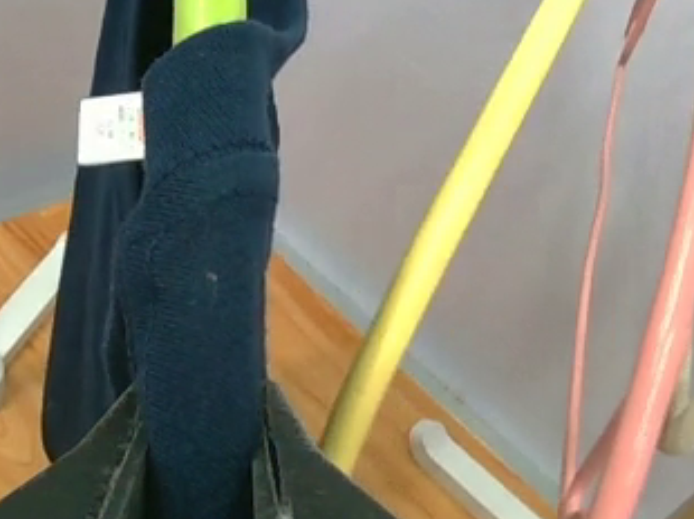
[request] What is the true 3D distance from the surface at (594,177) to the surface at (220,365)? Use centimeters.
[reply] 57.9 centimeters
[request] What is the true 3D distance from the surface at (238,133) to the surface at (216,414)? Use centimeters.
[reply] 4.2 centimeters
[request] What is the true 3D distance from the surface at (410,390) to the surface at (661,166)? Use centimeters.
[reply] 28.7 centimeters
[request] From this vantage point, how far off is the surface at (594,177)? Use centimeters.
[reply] 65.4 centimeters
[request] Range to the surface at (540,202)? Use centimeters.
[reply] 68.9 centimeters
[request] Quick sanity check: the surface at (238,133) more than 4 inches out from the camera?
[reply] Yep
